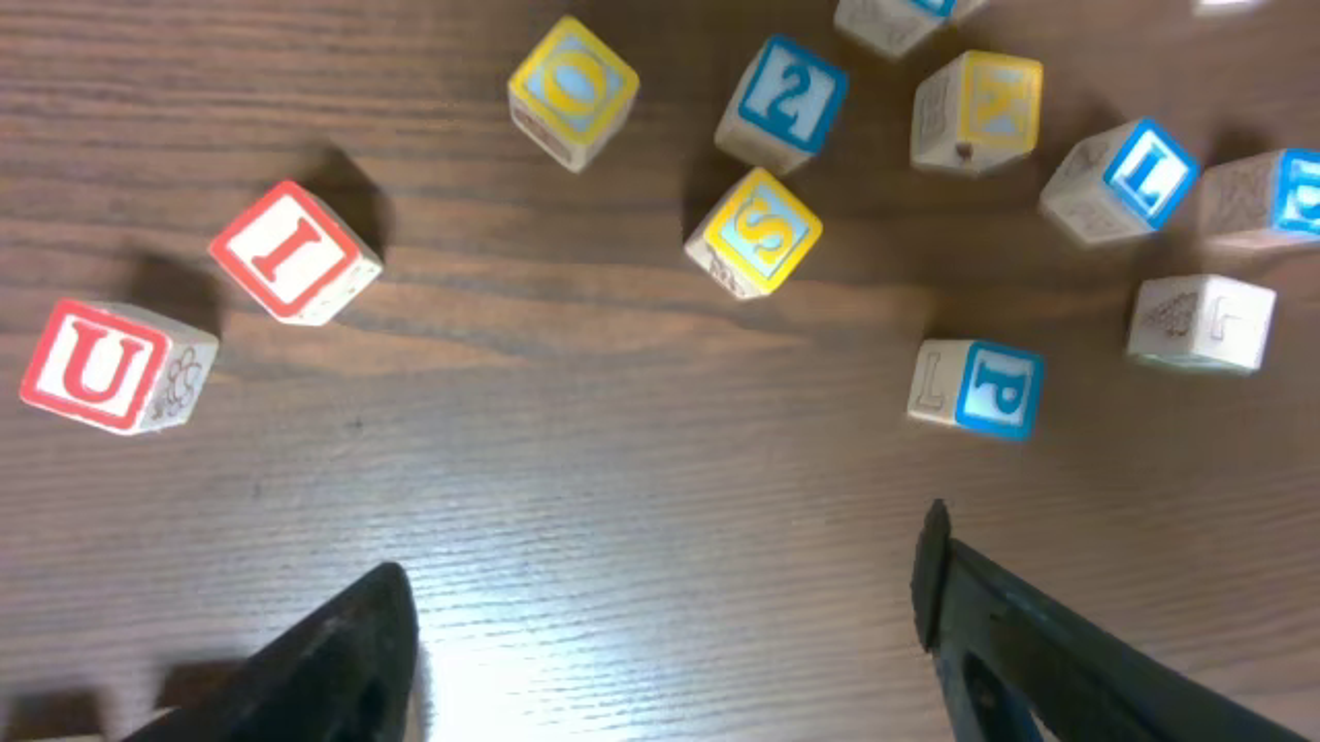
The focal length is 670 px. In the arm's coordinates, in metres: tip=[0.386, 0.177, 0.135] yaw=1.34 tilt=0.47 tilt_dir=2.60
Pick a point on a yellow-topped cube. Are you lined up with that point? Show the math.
Yellow-topped cube: at (574, 85)
Where the gripper would land: (594, 472)
Error right in the picture ≈ -0.010 m
Error up in the picture ≈ 0.121 m
Picture right, in the arm's axes = (cos(yaw), sin(yaw)) = (cos(1.34), sin(1.34)) = (0.229, 0.973)
Picture up, in the arm's axes = (-sin(yaw), cos(yaw)) = (-0.973, 0.229)
Move = error right × picture right + error up × picture up = -0.010 × (0.229, 0.973) + 0.121 × (-0.973, 0.229) = (-0.120, 0.018) m
Target = tip + move = (0.386, 0.177) + (-0.120, 0.018) = (0.266, 0.195) m
Length of the move = √((-0.120)² + 0.018²) = 0.121 m
Lined up (within 0.02 m)? 0.121 ≥ 0.02, so no
